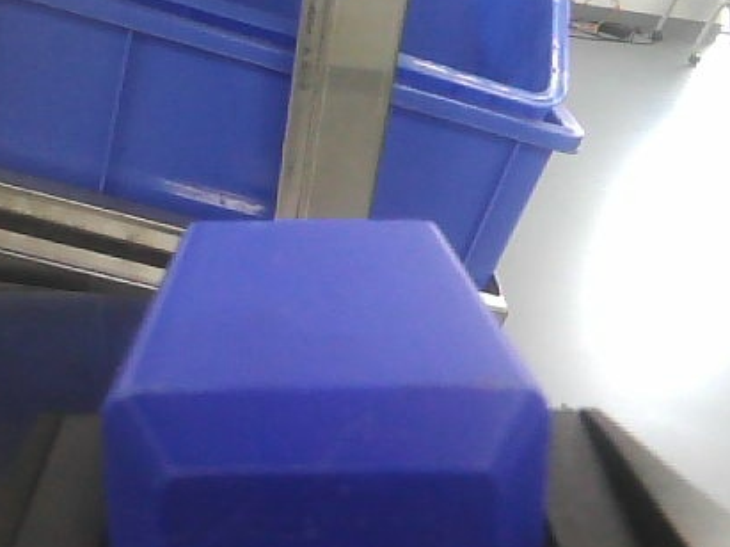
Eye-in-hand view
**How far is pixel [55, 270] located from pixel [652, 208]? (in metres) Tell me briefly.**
Pixel [55, 270] and pixel [652, 208] are 2.690 metres apart.

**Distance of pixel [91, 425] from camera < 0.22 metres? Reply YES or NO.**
YES.

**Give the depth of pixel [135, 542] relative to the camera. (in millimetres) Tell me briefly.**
The distance between the lens and pixel [135, 542] is 74 millimetres.

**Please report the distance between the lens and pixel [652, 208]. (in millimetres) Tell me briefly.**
The z-distance from the camera to pixel [652, 208] is 3028 millimetres.

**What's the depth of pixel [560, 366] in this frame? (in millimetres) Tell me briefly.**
The estimated depth of pixel [560, 366] from the camera is 2087 millimetres.

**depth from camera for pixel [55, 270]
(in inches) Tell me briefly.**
Relative to the camera, pixel [55, 270] sits at a depth of 24.6 inches.

